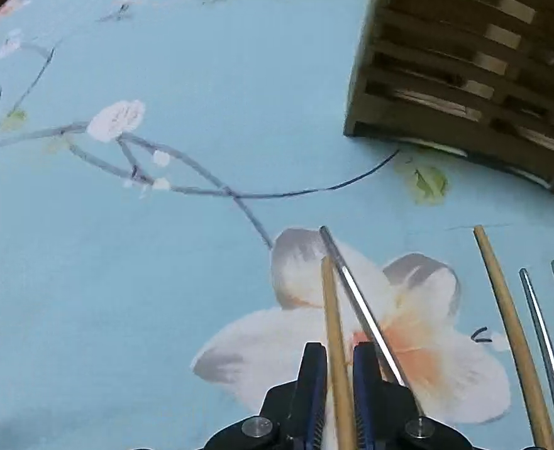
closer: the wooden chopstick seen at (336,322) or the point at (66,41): The wooden chopstick seen at (336,322)
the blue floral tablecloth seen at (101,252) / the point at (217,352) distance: 6.1 cm
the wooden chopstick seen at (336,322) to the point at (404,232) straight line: 5.3 cm
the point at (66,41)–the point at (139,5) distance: 7.4 cm
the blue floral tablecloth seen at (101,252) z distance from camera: 14.1 cm
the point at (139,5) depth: 27.9 cm
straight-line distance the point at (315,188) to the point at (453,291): 7.3 cm
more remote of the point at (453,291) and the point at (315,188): The point at (315,188)
